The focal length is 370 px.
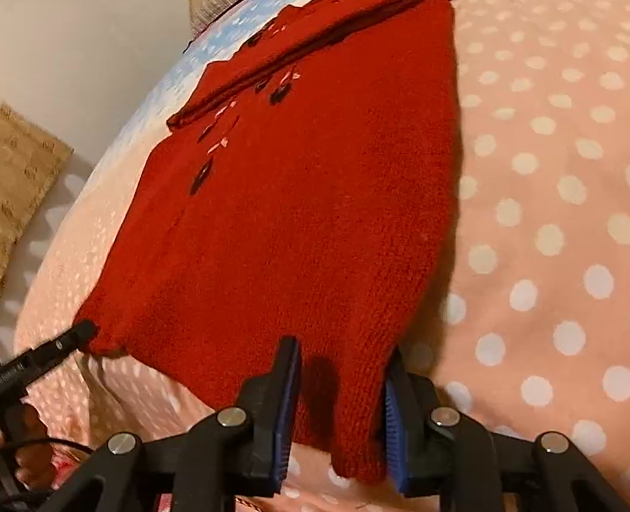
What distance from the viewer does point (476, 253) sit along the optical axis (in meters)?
0.108

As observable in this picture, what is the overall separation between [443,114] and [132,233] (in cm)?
28.0

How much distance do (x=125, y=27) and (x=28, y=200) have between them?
1327 millimetres

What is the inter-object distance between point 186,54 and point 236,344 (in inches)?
59.21

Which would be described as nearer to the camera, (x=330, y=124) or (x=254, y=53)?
(x=330, y=124)

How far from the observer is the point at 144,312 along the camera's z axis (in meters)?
0.201

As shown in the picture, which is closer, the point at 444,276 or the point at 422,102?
the point at 444,276

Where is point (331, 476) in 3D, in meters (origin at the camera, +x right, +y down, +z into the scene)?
(0.005, 0.080, 0.116)

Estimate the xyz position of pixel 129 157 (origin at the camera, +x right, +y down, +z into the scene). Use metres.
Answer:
(-0.363, -0.190, 0.631)

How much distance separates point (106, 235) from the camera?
0.420 meters

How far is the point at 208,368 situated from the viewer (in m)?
0.153

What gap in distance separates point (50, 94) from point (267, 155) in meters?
2.158

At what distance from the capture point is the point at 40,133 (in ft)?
4.708

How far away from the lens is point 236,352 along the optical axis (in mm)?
146

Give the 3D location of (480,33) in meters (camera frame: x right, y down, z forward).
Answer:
(0.087, -0.119, 0.155)

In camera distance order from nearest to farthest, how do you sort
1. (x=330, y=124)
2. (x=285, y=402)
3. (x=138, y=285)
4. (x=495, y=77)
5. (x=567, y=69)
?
1. (x=285, y=402)
2. (x=567, y=69)
3. (x=495, y=77)
4. (x=330, y=124)
5. (x=138, y=285)

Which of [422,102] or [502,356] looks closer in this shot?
[502,356]

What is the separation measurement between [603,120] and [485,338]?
0.087 meters

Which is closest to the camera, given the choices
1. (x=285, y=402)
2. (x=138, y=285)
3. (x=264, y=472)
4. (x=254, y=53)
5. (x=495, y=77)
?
(x=264, y=472)

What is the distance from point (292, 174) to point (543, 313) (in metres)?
0.133

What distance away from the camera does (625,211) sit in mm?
78

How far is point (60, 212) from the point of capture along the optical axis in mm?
1585

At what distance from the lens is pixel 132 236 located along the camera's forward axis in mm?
303
